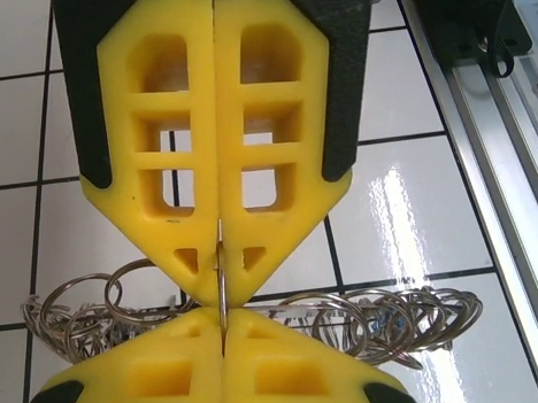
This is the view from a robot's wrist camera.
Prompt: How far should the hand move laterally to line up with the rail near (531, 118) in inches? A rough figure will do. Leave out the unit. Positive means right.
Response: 9

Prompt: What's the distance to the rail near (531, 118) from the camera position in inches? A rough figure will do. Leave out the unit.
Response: 13

